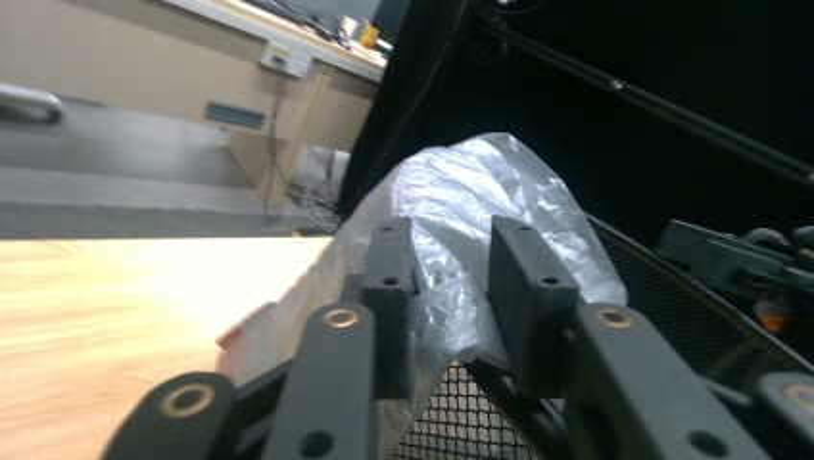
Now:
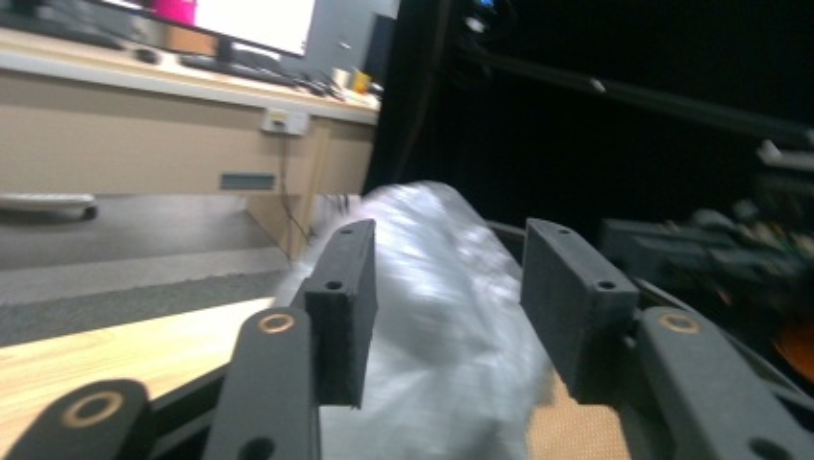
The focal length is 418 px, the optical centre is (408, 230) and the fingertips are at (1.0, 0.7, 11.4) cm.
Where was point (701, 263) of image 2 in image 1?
[775, 274]
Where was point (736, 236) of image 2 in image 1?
[797, 257]
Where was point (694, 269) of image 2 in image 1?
[766, 279]
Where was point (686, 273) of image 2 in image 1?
[755, 281]
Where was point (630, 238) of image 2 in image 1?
[705, 243]
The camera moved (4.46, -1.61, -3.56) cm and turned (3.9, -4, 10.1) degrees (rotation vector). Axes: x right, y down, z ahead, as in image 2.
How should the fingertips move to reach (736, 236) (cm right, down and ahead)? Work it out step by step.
In image 1: (797, 257)
Lens distortion: small
Without the rotation = (797, 257) rotated by (-3.9, 4, -10.1) degrees = (857, 212)
Shift in x = 857 - 736 = 121 px
Pixels from centre = 857 - 408 = 449 px
Depth = (focal length * move right - pixels from centre * move ahead) / shift = (418 * 4.46 - 449 * (-3.56)) / 121 = (1864.28 - (-1598.44)) / 121 = 3462.72 / 121 = 28.6 cm
Right of the camera ≈ 22.7 cm
Down from the camera ≈ 0.5 cm
Offset = (right, down, depth) - fingertips = (22.7, 0.5, 28.6) - (1.0, 0.7, 11.4) = (21.7, -0.2, 17.2) cm
Is that point where the fingertips would close? no
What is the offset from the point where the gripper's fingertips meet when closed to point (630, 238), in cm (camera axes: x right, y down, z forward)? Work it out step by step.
In image 1: (705, 243)
Lens distortion: small
Without the rotation = (705, 243) rotated by (-3.9, 4, -10.1) degrees = (751, 215)
Shift in x = 751 - 630 = 121 px
Pixels from centre = 751 - 408 = 343 px
Depth = (focal length * move right - pixels from centre * move ahead) / shift = (418 * 4.46 - 343 * (-3.56)) / 121 = (1864.28 - (-1221.08)) / 121 = 3085.36 / 121 = 25.5 cm
Right of the camera = (x - centre x) * depth / focal length = (630 - 408) * 25.5 / 418 = 13.5 cm
Down from the camera = (y - centre y) * depth / focal length = (238 - 230) * 25.5 / 418 = 0.5 cm
Offset = (right, down, depth) - fingertips = (13.5, 0.5, 25.5) - (1.0, 0.7, 11.4) = (12.5, -0.2, 14.1) cm
Is that point where the fingertips would close? no
